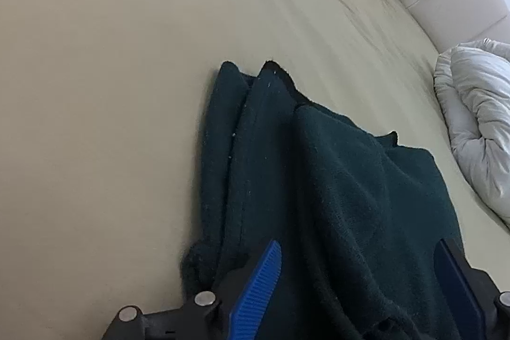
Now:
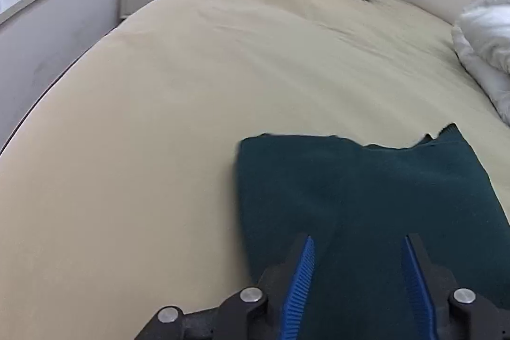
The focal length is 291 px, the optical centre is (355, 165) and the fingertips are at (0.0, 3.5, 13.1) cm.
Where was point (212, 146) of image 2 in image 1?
[205, 55]
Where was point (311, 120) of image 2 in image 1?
[301, 72]
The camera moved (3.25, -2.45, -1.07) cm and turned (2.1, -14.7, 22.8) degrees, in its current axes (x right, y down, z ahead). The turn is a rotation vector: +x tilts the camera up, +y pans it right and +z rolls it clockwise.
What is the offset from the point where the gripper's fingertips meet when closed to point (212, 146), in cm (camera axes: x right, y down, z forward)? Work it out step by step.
In image 1: (205, 55)
Lens distortion: too large to triangulate
Depth by eye ≈ 22.5 cm
Right of the camera ≈ -12.1 cm
Down from the camera ≈ -1.6 cm
Offset = (right, down, depth) − fingertips = (-12.1, -1.6, 22.5) − (0.0, 3.5, 13.1) = (-12.1, -5.1, 9.4) cm
Would closing now pinch that exact spot? no
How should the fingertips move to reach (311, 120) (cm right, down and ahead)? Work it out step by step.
In image 1: (301, 72)
Lens distortion: too large to triangulate
Depth by eye ≈ 31.1 cm
Right of the camera = (x − centre x) × depth / focal length = (311 − 355) × 31.1 / 291 = -4.7 cm
Down from the camera = (y − centre y) × depth / focal length = (120 − 165) × 31.1 / 291 = -4.8 cm
Offset = (right, down, depth) − fingertips = (-4.7, -4.8, 31.1) − (0.0, 3.5, 13.1) = (-4.7, -8.3, 18.0) cm
Would closing now pinch that exact spot? no
